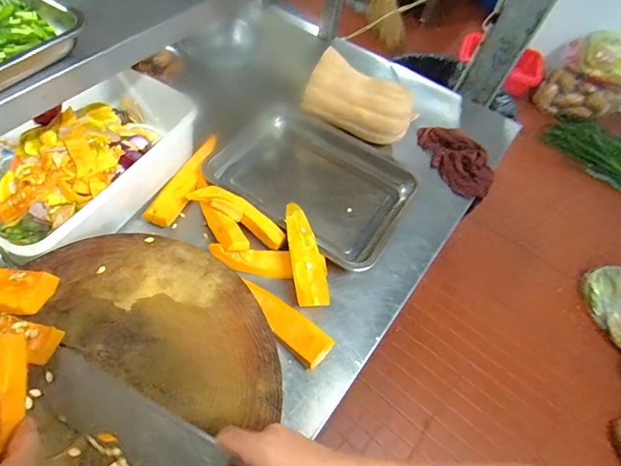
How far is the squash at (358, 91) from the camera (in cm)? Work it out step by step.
Edges: (311, 74), (408, 128)
Physical span ≈ 21.8 cm
Apparent span = √((408 − 311)² + (128 − 74)²) = 111 px
Focal length ≈ 400 px
Depth = focal length × physical span ÷ apparent span = 400 × 21.8 ÷ 111 = 78.6 cm
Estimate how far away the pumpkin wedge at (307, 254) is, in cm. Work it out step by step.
Edges: (296, 203), (311, 307)
Physical span ≈ 16.2 cm
Apparent span = √((311 − 296)² + (307 − 203)²) = 105 px
Depth = focal length × physical span ÷ apparent span = 400 × 16.2 ÷ 105 = 61.7 cm
